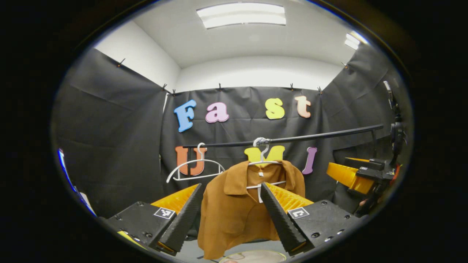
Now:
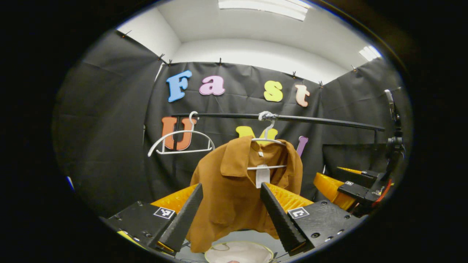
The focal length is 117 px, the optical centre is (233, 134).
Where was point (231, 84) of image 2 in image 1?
[234, 108]
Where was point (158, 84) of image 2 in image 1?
[166, 115]
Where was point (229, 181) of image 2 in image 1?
[234, 198]
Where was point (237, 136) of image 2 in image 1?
[246, 157]
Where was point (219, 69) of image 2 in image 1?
[220, 94]
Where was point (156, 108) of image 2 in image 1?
[169, 138]
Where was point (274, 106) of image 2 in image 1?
[278, 123]
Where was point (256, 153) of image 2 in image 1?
[256, 174]
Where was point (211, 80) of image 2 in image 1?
[215, 107]
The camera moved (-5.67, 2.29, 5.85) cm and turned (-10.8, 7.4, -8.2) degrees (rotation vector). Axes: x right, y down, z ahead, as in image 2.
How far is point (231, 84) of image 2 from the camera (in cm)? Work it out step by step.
Same point in image 1: (234, 108)
Lens distortion: too large to triangulate
Estimated depth ≈ 90.6 cm
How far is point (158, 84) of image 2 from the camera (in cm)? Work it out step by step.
Same point in image 1: (166, 115)
Lens distortion: too large to triangulate
Estimated depth ≈ 84.6 cm
